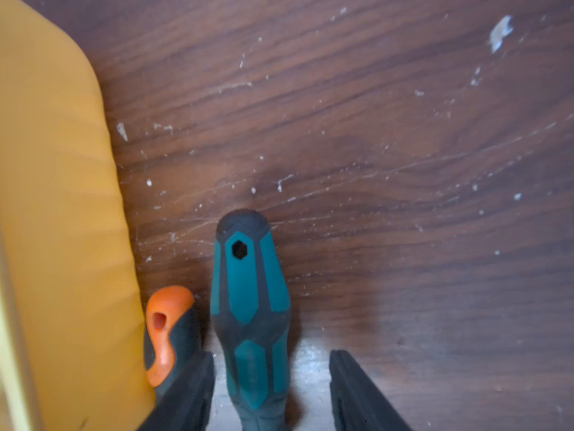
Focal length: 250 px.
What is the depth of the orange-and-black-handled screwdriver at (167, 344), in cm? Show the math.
Real size ≈ 2.3 cm
Edges: (144, 344), (200, 344)
Size in the image = 200 - 144 = 56 px
Distance from the camera = focal length · real size / size in the image = 250 · 2.3 / 56 = 10.3 cm
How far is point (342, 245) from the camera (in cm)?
10.8
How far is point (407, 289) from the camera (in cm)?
10.3
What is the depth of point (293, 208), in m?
0.112
